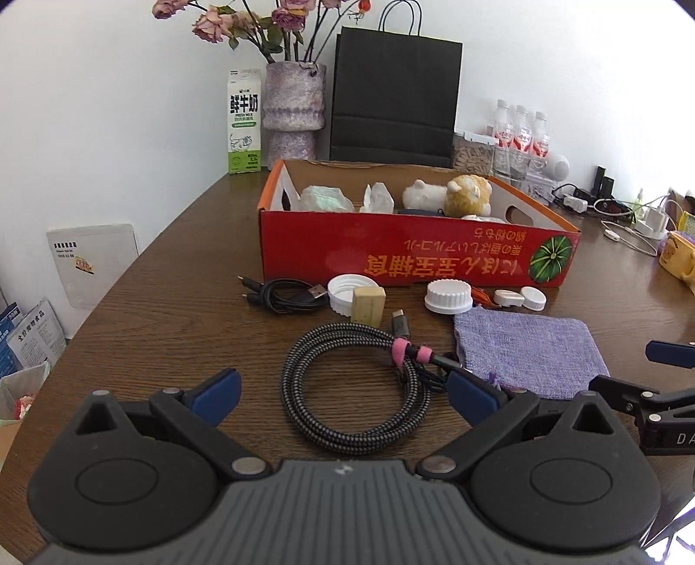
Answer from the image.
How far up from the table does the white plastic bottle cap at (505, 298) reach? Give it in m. In this pose, the height of the white plastic bottle cap at (505, 298) is 0.016 m.
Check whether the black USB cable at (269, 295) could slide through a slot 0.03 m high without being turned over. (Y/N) Y
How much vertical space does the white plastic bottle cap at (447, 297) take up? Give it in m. As it sits, the white plastic bottle cap at (447, 297) is 0.024 m tall.
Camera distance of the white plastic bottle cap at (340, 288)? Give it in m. Looking through the camera, the white plastic bottle cap at (340, 288) is about 0.258 m away.
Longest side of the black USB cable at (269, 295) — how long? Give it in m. The actual length of the black USB cable at (269, 295) is close to 0.070 m.
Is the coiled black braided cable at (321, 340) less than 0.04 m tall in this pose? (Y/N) Y
